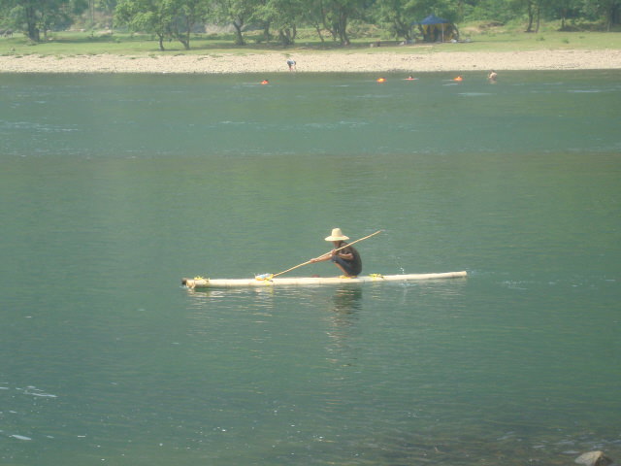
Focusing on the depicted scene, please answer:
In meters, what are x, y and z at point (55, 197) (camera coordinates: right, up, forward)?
(-9.91, 1.38, 38.62)

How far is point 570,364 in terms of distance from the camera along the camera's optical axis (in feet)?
65.3

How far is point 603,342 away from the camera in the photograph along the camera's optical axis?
69.6 feet

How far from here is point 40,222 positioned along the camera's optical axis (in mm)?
34000

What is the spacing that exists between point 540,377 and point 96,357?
8982 millimetres

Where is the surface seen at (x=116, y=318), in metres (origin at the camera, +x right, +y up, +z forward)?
(-4.53, -2.01, 23.25)

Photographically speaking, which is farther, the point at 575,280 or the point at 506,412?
the point at 575,280

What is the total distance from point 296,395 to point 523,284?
30.6 feet

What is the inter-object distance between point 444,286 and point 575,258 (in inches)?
194

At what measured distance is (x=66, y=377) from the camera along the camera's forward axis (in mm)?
19422

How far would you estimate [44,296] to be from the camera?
2517 centimetres

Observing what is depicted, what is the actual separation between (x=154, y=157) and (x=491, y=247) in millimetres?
24786

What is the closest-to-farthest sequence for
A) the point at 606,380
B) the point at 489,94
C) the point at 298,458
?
the point at 298,458 < the point at 606,380 < the point at 489,94

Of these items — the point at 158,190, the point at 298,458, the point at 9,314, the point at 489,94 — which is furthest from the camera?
the point at 489,94

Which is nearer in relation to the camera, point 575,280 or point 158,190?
point 575,280

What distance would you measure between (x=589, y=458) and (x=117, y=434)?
302 inches

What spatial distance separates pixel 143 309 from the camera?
24.0 meters

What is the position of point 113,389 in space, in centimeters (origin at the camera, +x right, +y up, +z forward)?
(-373, -296, 1877)

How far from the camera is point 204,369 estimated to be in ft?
64.9

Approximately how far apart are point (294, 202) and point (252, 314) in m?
14.0

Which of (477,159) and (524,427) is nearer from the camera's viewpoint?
(524,427)

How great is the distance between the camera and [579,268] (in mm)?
27000

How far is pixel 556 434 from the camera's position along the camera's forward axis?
1630cm
